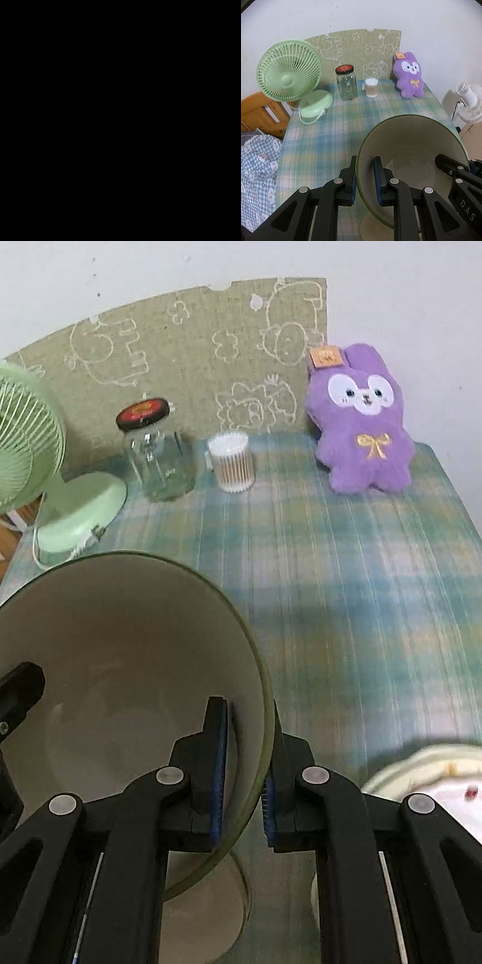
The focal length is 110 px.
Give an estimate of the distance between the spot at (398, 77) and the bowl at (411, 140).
40.5 cm
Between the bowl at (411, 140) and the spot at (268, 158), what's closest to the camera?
the bowl at (411, 140)
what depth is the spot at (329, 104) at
47.3 cm
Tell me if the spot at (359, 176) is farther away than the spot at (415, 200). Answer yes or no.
yes
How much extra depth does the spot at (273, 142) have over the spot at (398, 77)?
17.1 cm
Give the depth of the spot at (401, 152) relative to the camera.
14.3 cm
